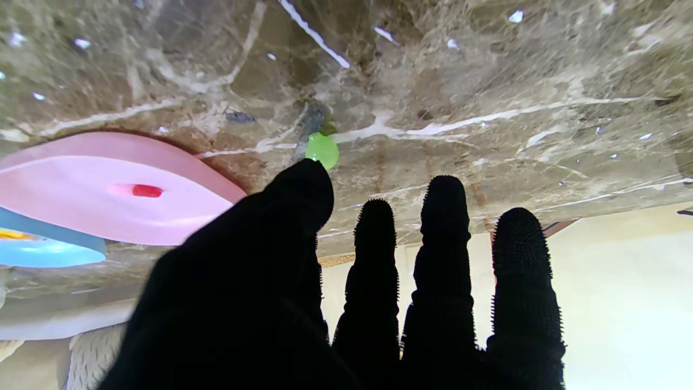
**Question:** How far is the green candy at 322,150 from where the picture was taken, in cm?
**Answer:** 16.2 cm

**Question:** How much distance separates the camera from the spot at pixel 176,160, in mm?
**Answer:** 159 mm

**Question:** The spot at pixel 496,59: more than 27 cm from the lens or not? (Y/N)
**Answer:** N

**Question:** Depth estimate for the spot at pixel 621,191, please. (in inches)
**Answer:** 10.8 in

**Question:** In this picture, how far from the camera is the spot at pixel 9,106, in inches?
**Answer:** 5.4 in

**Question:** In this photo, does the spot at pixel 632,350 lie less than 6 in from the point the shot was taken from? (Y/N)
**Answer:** N

